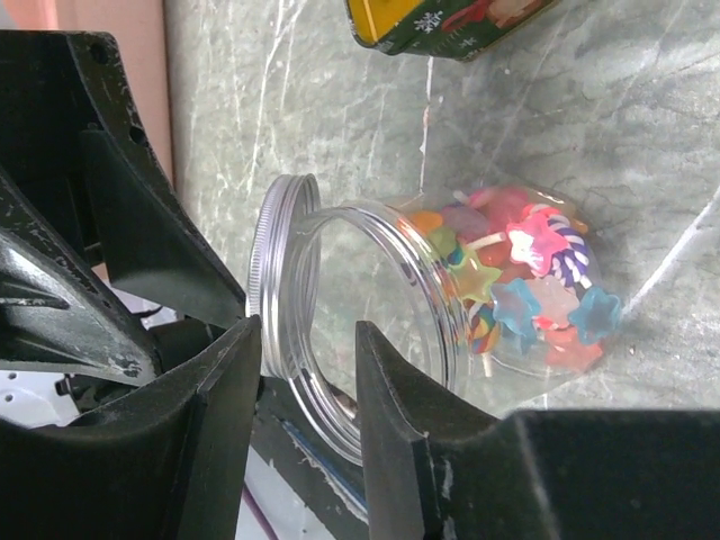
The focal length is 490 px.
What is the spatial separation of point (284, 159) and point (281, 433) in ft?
0.758

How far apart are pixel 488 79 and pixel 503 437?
205 millimetres

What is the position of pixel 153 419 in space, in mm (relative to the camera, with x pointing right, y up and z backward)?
(-31, -22, -71)

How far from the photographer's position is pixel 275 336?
0.530ft

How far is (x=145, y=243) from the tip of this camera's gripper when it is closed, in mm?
75

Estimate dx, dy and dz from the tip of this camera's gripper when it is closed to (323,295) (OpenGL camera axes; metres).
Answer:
(-0.010, 0.000, -0.192)

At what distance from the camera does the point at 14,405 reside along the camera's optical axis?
37.3 cm

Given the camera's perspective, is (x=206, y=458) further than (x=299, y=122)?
No

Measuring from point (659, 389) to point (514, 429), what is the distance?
176 mm

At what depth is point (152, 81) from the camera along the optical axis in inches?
19.42

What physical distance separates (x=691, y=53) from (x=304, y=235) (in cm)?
13.3

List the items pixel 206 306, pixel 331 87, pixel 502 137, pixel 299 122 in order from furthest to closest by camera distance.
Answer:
pixel 299 122 > pixel 331 87 > pixel 502 137 > pixel 206 306

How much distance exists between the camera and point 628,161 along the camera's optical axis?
0.573ft

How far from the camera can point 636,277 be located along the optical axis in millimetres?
179

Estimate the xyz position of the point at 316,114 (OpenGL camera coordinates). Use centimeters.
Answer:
(-2.9, 10.0, -31.3)

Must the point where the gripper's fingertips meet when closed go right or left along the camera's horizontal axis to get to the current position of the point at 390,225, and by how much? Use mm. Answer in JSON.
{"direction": "right", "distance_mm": 26}

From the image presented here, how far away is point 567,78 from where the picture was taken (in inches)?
7.32

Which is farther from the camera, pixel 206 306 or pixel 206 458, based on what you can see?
pixel 206 306

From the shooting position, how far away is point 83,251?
0.621 ft

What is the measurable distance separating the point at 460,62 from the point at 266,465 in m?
0.391

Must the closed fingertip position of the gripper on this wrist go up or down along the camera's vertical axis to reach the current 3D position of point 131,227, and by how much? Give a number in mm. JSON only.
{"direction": "up", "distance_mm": 34}

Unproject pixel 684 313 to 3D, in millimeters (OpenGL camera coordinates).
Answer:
(107, -14, -169)

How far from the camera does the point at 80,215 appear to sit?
186mm

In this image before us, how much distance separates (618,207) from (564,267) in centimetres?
3.2

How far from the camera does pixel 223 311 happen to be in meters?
0.172

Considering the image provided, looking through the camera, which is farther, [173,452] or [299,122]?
[299,122]

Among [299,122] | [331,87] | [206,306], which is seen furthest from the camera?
[299,122]
